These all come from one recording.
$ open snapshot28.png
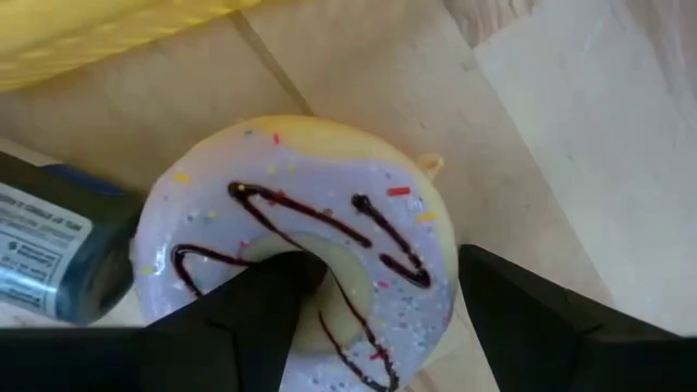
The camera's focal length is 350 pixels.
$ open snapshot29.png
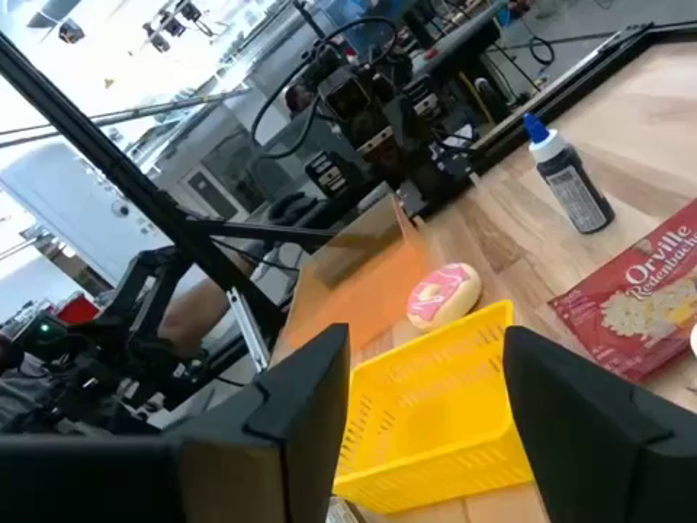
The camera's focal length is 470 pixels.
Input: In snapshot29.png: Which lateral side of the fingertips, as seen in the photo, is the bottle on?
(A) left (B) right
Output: (B)
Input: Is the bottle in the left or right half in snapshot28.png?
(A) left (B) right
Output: (A)
